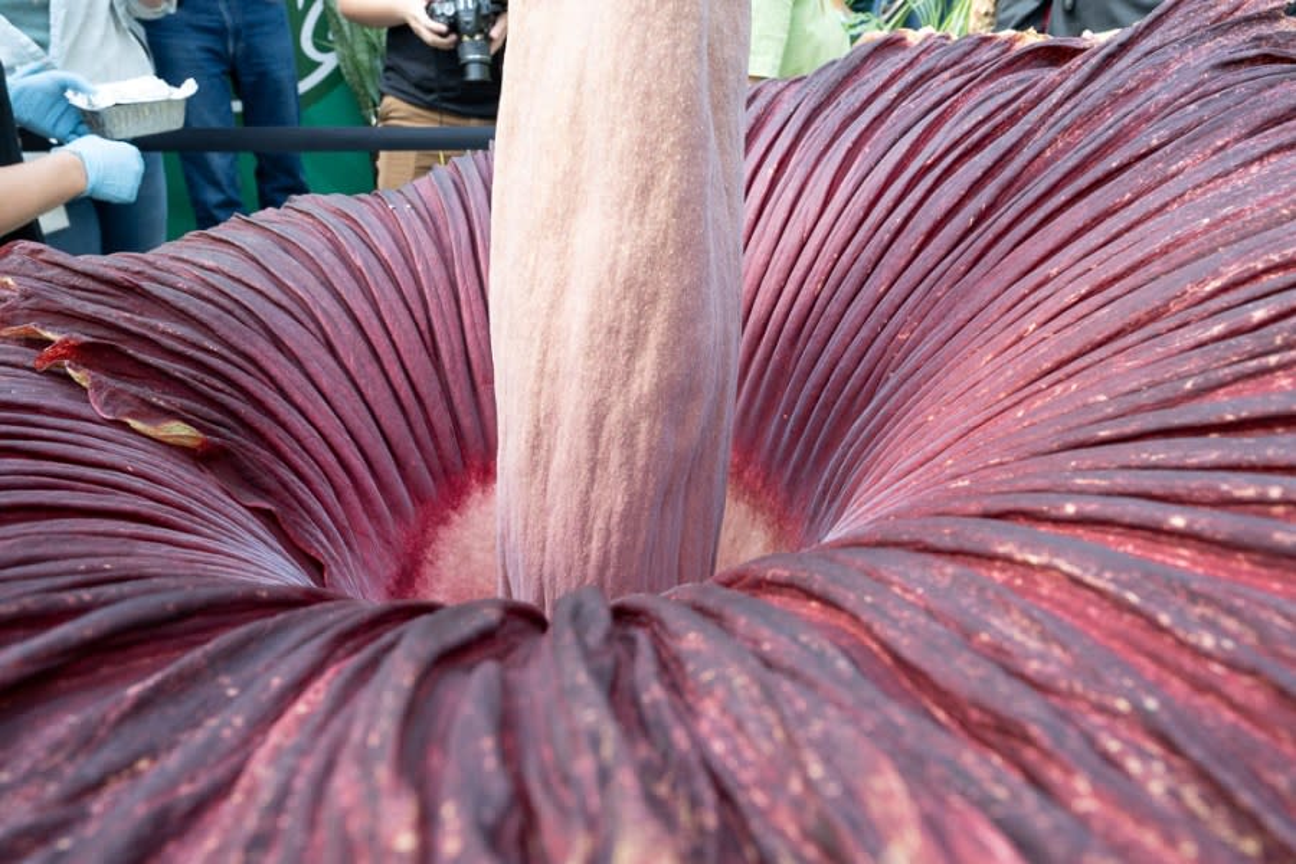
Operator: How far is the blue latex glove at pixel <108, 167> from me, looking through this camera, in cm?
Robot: 232.2 cm.
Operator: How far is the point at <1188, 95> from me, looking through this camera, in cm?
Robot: 141.0 cm.
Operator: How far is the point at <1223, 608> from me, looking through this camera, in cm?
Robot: 113.1 cm.
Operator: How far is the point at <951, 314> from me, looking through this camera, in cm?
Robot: 144.0 cm.
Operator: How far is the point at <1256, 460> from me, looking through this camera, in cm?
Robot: 118.0 cm.
